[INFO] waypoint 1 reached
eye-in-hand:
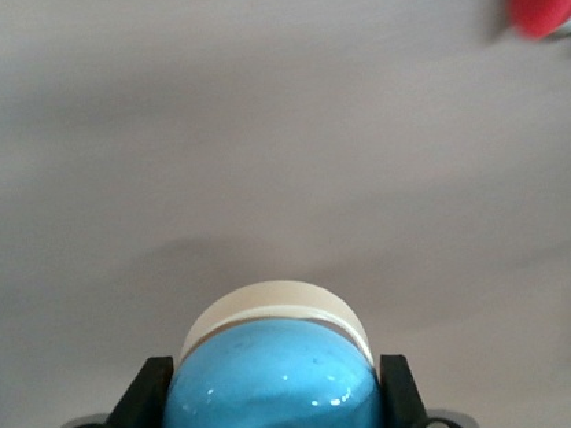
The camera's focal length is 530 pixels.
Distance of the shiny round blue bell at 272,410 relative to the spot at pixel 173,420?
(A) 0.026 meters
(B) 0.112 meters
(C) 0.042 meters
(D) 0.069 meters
(A)
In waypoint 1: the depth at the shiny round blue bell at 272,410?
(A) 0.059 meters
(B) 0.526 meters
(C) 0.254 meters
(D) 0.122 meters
(D)
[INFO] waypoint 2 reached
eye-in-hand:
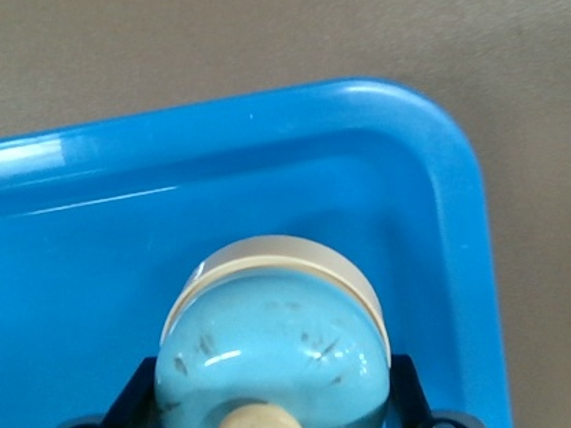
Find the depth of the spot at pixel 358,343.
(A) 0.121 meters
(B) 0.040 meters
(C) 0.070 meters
(A)
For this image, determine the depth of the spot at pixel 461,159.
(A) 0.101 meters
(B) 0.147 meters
(B)
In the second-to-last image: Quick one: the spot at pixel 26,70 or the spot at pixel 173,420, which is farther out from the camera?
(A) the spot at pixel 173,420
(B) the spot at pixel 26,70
(B)
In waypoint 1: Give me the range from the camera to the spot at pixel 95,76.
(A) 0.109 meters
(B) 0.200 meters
(B)
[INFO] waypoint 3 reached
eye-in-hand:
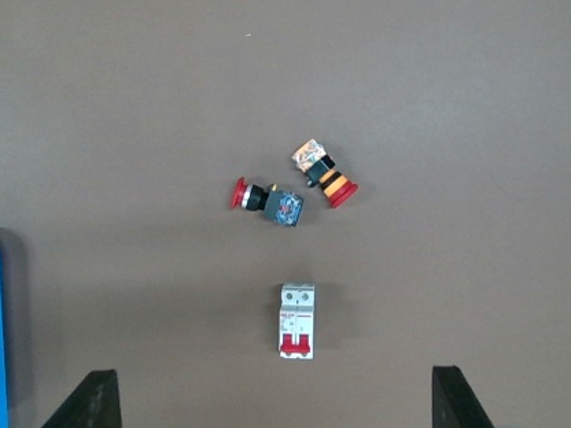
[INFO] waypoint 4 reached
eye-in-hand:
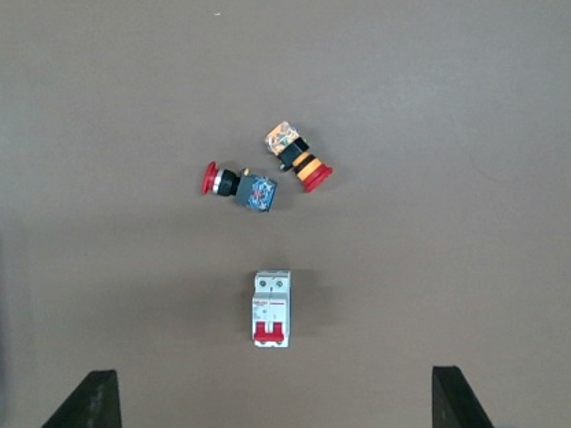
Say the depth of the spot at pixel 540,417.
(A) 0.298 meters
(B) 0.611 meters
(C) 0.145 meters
(B)
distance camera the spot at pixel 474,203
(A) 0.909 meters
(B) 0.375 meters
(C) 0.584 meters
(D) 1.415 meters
(C)
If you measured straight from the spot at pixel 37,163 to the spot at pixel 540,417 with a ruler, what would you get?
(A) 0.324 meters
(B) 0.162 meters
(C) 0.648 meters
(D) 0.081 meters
(C)
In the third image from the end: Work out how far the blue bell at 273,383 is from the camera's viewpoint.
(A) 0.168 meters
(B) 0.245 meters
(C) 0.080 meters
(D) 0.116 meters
(D)
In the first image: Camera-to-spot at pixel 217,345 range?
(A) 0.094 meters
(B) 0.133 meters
(B)
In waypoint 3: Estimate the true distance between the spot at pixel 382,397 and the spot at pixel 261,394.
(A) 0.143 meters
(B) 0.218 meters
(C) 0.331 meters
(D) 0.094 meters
(A)
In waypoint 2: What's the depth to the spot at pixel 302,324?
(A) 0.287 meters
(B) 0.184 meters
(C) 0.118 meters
(C)
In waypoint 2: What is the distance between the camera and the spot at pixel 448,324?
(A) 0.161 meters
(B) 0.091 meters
(A)
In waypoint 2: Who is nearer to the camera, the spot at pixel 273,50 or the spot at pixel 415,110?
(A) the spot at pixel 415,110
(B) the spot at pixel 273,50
(A)
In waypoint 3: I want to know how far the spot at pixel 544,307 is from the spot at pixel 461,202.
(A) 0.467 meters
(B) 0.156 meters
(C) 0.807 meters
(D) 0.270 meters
(B)
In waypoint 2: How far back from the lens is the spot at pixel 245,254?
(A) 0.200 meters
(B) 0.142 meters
(B)
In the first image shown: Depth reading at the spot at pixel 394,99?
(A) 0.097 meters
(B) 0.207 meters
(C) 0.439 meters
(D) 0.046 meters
(B)
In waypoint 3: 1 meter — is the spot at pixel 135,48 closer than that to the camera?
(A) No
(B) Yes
(B)
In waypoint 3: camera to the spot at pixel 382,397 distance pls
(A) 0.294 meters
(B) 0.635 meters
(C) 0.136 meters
(B)
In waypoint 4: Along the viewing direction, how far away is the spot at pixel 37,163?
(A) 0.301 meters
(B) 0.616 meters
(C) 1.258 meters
(B)
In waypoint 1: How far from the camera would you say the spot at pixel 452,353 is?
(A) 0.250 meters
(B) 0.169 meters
(A)
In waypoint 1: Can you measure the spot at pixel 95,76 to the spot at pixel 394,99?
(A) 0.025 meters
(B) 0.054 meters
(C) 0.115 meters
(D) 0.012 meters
(C)
